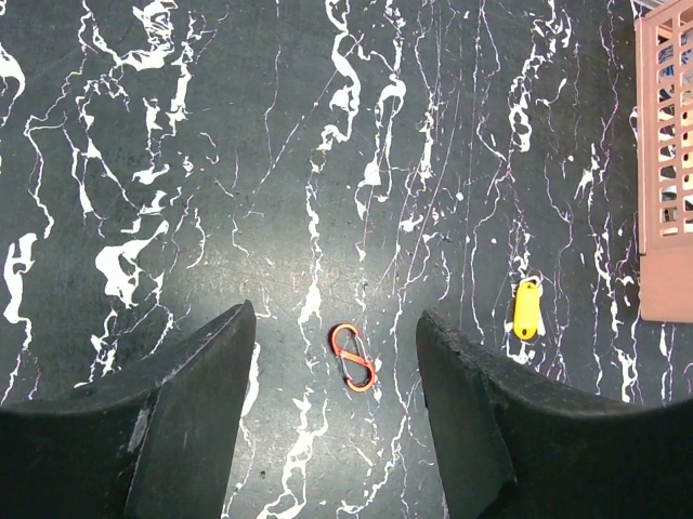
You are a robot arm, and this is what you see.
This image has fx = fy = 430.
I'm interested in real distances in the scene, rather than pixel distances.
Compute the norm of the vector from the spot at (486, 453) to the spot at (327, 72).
30.3 cm.
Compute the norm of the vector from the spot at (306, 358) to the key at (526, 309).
19.4 cm.
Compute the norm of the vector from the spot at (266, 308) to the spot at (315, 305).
3.5 cm.
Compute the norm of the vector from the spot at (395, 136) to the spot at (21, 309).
27.7 cm.
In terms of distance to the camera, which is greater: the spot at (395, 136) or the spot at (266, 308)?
The spot at (395, 136).
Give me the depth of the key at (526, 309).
35.9 cm.
